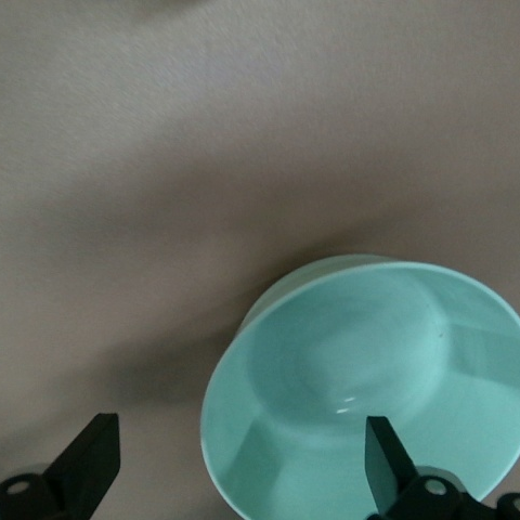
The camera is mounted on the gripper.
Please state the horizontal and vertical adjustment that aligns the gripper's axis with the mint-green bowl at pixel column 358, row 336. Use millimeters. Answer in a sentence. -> To line the gripper up with the mint-green bowl at pixel column 358, row 336 in its own frame, it should move 49 mm right and 28 mm up.
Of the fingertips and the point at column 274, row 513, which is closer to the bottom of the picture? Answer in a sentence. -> The point at column 274, row 513 is nearer the bottom of the picture than the fingertips.
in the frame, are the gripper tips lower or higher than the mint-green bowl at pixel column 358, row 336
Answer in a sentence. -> In the frame, the gripper tips appear lower than the mint-green bowl at pixel column 358, row 336.
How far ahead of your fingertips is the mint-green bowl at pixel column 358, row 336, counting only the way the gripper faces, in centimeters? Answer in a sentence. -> The axial distance from the jaws to the mint-green bowl at pixel column 358, row 336 is 2.5 cm.
